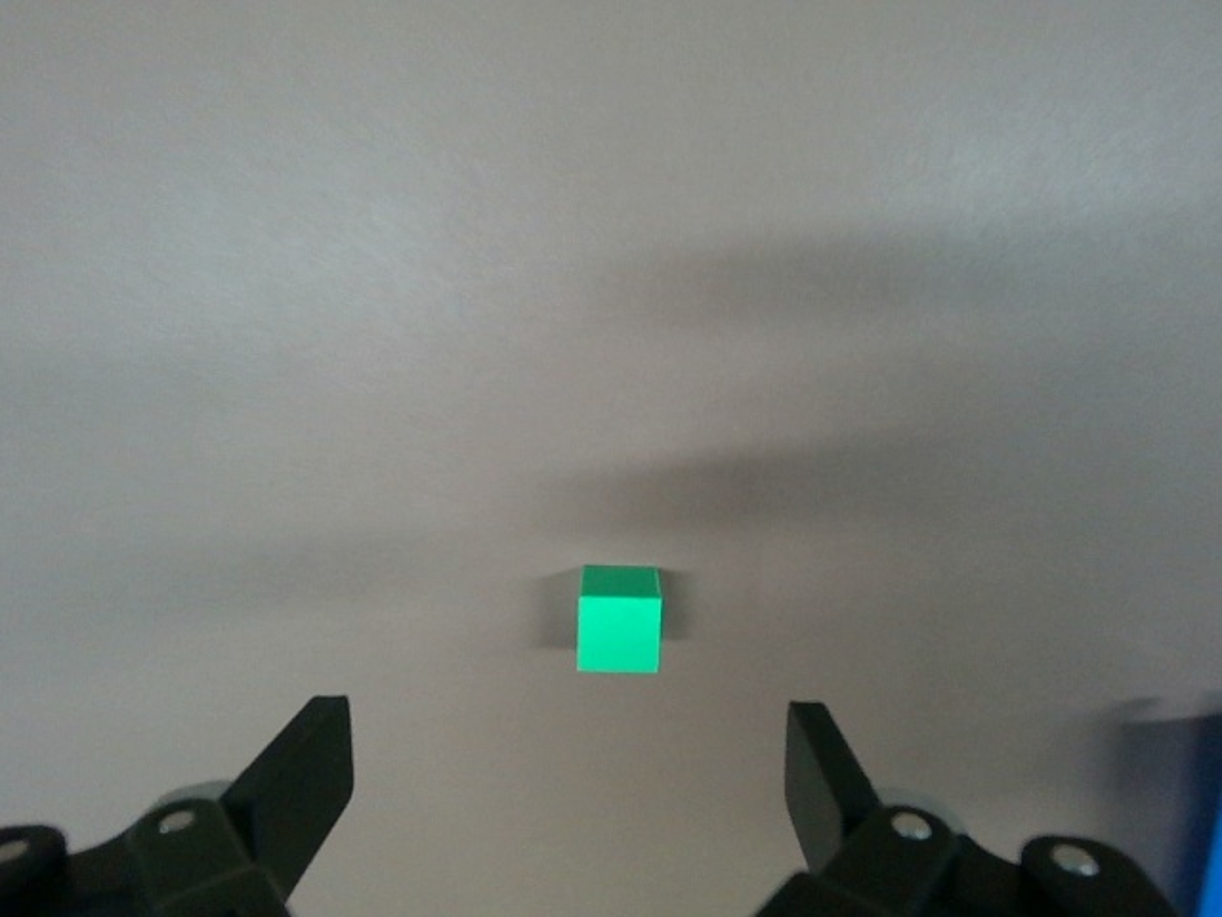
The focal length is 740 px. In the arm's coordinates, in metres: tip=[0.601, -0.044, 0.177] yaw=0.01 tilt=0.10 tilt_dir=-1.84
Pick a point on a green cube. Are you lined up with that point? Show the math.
Green cube: at (621, 597)
Spot straight below the gripper: (604, 533)
Error right in the picture ≈ 0.008 m
Error up in the picture ≈ -0.018 m
Picture right, in the arm's axes = (cos(yaw), sin(yaw)) = (cos(0.01), sin(0.01)) = (1.000, 0.010)
Picture up, in the arm's axes = (-sin(yaw), cos(yaw)) = (-0.010, 1.000)
Move = error right × picture right + error up × picture up = 0.008 × (1.000, 0.010) + (-0.018) × (-0.010, 1.000) = (0.008, -0.018) m
Target = tip + move = (0.601, -0.044) + (0.008, -0.018) = (0.609, -0.062) m
Distance to move = √(0.008² + (-0.018)²) = 0.01970 m
Lined up (within 0.02 m)? 0.01970 < 0.02, so yes
